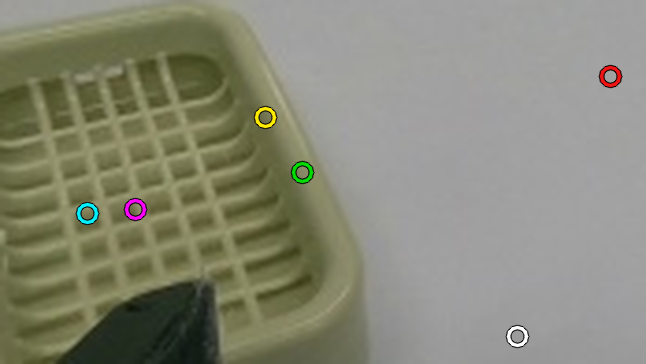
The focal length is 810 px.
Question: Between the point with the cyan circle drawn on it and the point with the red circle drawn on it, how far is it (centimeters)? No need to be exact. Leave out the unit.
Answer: 17

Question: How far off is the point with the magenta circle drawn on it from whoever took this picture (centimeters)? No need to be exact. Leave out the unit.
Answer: 21

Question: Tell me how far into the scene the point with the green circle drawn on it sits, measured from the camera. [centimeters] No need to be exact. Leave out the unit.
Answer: 19

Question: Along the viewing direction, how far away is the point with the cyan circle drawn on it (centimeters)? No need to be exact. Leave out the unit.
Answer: 21

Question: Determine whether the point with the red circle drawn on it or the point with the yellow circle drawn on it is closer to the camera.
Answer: point with the yellow circle drawn on it

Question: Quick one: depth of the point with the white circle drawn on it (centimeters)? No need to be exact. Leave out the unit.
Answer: 20

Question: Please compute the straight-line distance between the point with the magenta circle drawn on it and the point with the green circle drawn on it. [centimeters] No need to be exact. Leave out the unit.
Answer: 5

